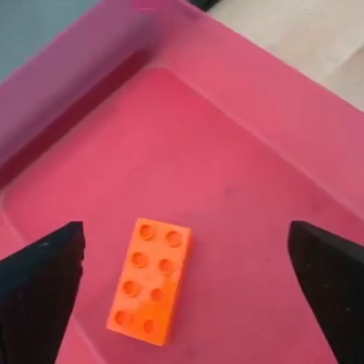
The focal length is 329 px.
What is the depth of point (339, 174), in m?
0.185
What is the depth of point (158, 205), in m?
0.217
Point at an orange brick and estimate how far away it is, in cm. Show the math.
Pixel: (149, 279)
Edges: (135, 338), (165, 223)
Size in pixels = sqrt((165 - 135)^2 + (338 - 223)^2) = 119 px
Actual size: about 6.3 cm
Distance = focal length * actual size / size in pixels = 329 * 6.3 / 119 = 17.4 cm
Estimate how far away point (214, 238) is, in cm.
20.1
